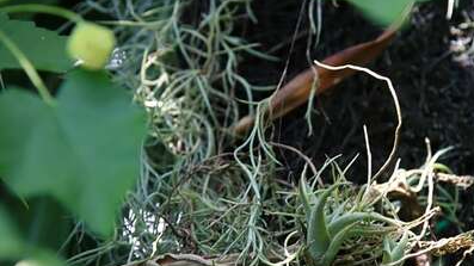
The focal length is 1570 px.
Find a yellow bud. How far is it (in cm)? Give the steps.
Pixel: (91, 44)
Endpoints: (74, 29), (108, 60)
Apparent size = sqrt((108 - 74)**2 + (60 - 29)**2) = 46 px
Actual size ~ 3.0 cm
Depth = focal length * actual size / apparent size = 1570 * 3.0 / 46 = 102.4 cm
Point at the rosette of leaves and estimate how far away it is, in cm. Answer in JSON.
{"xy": [327, 224], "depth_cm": 141.3}
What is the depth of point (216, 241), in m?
1.501
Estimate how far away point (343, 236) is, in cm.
140.6
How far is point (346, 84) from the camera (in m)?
1.691
